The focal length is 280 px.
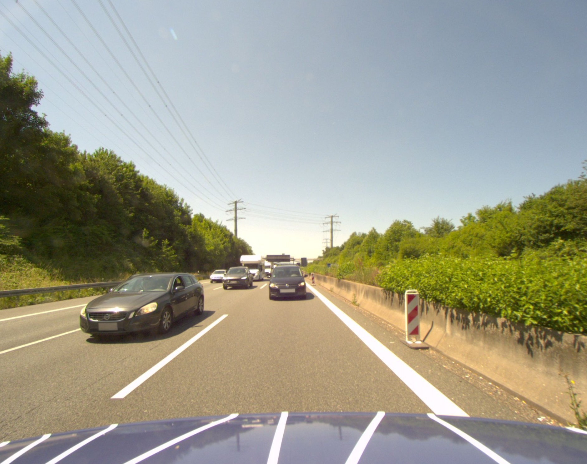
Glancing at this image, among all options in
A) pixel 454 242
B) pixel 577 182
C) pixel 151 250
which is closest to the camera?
pixel 577 182

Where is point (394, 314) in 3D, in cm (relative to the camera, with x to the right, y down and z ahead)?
(250, 208, 697)

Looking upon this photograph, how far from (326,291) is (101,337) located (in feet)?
44.9

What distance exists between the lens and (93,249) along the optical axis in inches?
1067

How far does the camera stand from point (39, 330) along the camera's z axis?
25.6 ft

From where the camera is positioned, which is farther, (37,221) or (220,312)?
(37,221)

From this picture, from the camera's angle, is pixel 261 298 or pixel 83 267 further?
pixel 83 267

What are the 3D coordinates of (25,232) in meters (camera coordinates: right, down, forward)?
(-20.83, 0.14, 21.67)

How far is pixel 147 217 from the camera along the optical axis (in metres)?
41.1

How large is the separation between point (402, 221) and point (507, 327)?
77.3 metres

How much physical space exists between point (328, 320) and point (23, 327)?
375 inches

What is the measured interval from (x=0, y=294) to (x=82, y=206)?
64.0ft

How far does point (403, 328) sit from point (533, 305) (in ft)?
11.1

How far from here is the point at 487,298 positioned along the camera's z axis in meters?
4.10

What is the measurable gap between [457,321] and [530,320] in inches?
59.0

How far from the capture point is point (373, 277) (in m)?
10.0

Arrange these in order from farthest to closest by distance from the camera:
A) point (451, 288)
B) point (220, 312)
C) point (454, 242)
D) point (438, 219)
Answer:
point (438, 219)
point (454, 242)
point (220, 312)
point (451, 288)

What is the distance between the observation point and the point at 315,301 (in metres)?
13.1

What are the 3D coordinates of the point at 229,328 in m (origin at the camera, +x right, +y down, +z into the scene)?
(-1.79, 2.68, 7.53)

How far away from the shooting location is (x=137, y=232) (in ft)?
133

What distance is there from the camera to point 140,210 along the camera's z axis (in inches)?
1619

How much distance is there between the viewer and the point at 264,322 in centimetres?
827

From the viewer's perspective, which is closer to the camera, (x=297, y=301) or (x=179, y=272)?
(x=297, y=301)
